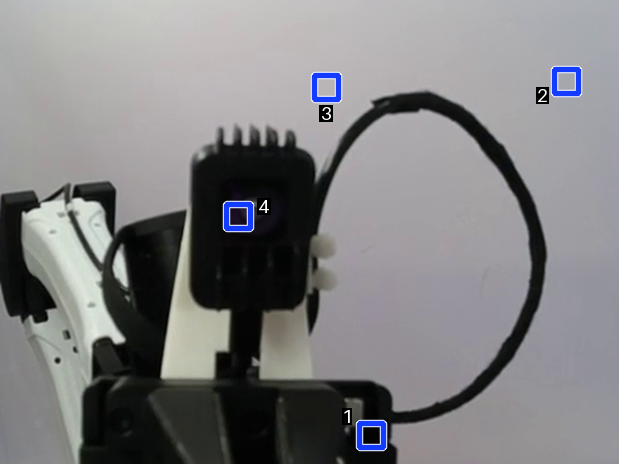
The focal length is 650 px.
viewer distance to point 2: 26 inches
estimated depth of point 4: 7 inches
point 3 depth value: 26 inches
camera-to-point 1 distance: 8 inches
